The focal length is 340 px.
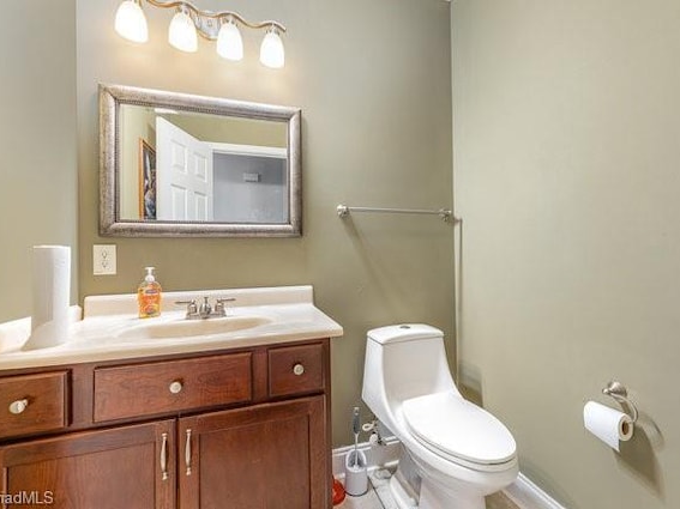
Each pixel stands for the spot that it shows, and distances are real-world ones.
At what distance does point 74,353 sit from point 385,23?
195 centimetres

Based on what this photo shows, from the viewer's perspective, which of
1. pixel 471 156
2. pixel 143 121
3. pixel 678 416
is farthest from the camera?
pixel 471 156

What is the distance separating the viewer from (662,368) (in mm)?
971

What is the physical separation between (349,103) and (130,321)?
1368 millimetres

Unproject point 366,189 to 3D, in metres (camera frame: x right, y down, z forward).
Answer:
(0.14, -0.33, 1.73)

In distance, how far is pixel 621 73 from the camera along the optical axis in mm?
1059

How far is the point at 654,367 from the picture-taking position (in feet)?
3.25

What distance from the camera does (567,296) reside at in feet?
4.13

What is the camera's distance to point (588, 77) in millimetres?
1164

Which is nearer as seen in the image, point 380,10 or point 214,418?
point 214,418

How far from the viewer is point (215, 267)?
60.1 inches

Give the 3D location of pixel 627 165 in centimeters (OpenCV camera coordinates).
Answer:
(92, -28, 105)

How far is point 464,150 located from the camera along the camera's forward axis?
1.80 metres

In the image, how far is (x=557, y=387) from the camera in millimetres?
1303

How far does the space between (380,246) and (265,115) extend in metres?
0.83

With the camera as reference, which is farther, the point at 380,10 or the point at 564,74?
the point at 380,10

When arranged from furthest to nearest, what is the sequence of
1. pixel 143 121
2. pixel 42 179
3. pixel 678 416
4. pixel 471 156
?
pixel 471 156 > pixel 143 121 > pixel 42 179 > pixel 678 416

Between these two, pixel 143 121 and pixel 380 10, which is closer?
pixel 143 121

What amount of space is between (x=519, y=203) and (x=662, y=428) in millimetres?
907

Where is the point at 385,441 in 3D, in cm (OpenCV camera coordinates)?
(24, 97, 174)

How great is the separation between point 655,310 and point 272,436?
1.23m

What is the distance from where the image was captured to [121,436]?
0.95 m

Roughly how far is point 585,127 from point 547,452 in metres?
1.27
